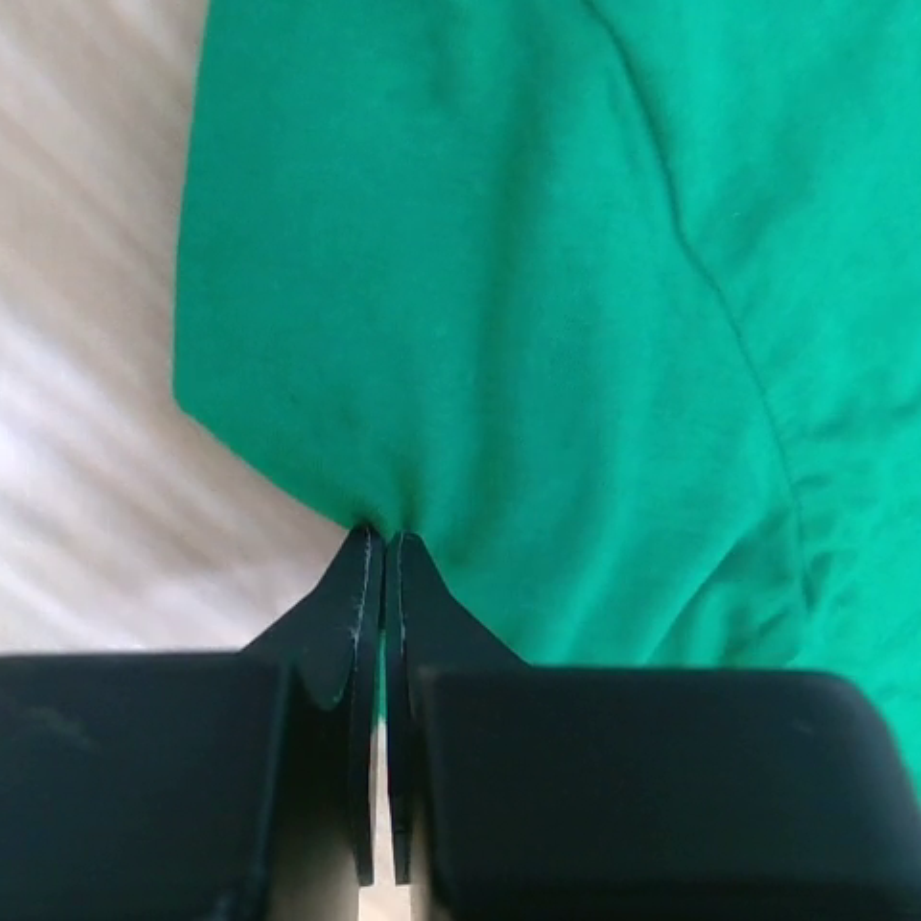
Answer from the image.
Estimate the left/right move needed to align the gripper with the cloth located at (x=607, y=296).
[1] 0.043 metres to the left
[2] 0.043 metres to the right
2
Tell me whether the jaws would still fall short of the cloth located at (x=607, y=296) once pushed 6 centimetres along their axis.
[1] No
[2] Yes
1
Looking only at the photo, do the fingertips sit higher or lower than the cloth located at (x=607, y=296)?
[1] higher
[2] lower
2
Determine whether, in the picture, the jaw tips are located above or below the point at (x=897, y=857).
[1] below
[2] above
2
